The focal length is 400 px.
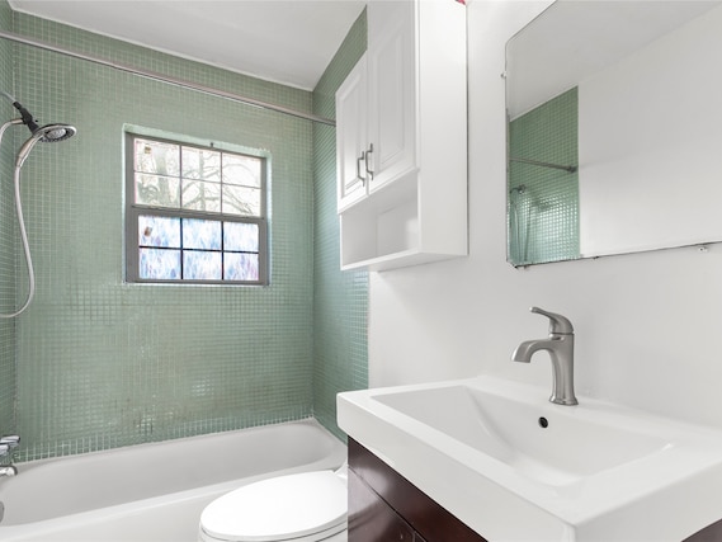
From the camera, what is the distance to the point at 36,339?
6.59 ft

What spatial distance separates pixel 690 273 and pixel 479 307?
0.57 m

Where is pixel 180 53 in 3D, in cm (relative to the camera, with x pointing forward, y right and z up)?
(237, -106, 128)

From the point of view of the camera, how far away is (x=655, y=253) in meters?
0.81

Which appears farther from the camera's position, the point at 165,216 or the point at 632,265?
the point at 165,216

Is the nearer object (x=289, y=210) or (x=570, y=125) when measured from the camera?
(x=570, y=125)

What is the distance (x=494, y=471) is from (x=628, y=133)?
2.51 feet

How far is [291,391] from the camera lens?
2577mm

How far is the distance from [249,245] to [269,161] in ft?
1.82

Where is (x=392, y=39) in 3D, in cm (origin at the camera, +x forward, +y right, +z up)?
(138, 11, 80)

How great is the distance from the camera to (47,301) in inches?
80.0

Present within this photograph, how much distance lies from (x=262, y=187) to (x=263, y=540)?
2.01 meters

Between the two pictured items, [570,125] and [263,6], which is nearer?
[570,125]

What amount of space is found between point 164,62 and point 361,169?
1594mm

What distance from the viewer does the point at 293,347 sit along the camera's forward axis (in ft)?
8.51

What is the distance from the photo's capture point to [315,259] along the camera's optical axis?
265 centimetres

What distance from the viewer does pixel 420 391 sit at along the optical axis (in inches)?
41.6

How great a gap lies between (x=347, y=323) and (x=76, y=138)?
67.8 inches

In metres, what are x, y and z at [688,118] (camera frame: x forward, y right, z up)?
(0.76, 0.63, 0.29)

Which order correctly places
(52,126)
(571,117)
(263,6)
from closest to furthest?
1. (571,117)
2. (52,126)
3. (263,6)

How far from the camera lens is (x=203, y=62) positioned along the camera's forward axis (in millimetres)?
2441

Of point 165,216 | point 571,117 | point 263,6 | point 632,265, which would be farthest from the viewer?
point 165,216

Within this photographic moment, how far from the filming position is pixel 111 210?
2185 mm
